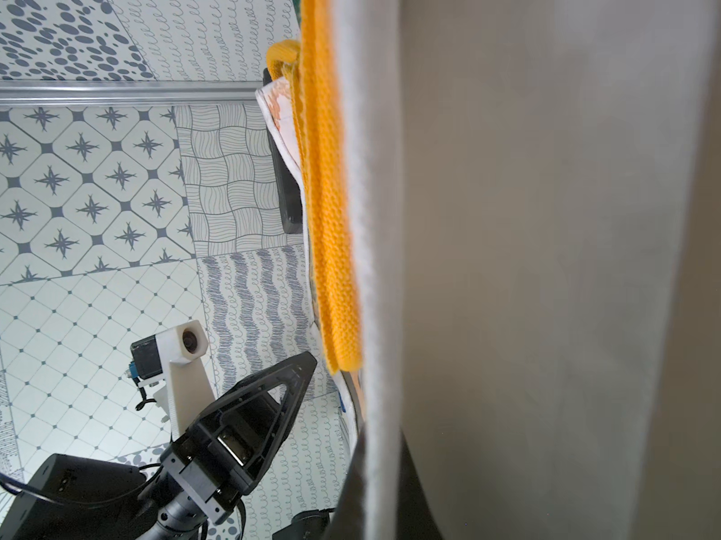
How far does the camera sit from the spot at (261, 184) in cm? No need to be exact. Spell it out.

Seventy-one centimetres

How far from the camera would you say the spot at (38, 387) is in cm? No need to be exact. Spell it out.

Sixty-one centimetres

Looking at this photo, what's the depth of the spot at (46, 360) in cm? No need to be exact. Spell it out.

Sixty-one centimetres

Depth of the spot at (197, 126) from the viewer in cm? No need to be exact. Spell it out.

Sixty-eight centimetres

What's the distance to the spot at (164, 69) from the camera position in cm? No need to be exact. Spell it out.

Sixty centimetres

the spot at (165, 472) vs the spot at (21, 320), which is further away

The spot at (21, 320)

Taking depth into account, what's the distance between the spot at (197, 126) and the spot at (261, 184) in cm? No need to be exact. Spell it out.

Seventeen centimetres

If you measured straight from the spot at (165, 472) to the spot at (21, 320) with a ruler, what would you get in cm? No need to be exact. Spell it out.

Fifty-eight centimetres

